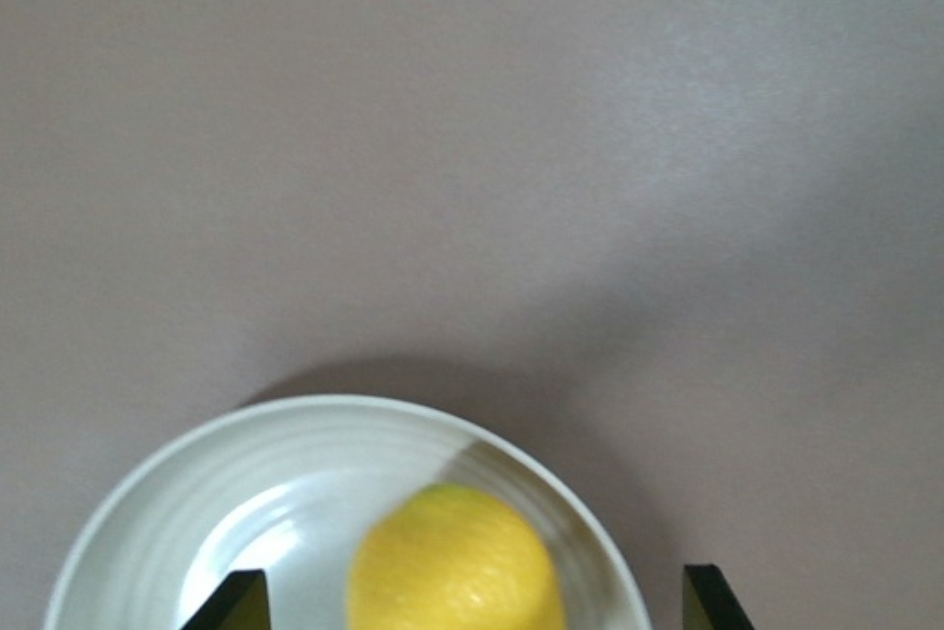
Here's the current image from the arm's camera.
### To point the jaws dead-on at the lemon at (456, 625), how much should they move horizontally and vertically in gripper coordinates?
Shift 0.6cm left and 2.2cm down.

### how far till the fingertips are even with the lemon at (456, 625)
1.7cm from the fingertips.

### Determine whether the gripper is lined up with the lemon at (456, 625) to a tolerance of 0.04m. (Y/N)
Y

